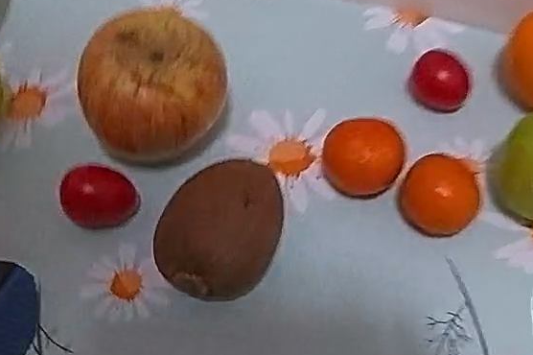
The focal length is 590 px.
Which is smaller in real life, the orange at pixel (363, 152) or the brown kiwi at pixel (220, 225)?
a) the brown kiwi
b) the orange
b) the orange
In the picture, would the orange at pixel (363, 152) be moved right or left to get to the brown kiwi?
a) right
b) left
b) left
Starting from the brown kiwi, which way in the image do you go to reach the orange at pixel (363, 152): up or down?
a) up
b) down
a) up
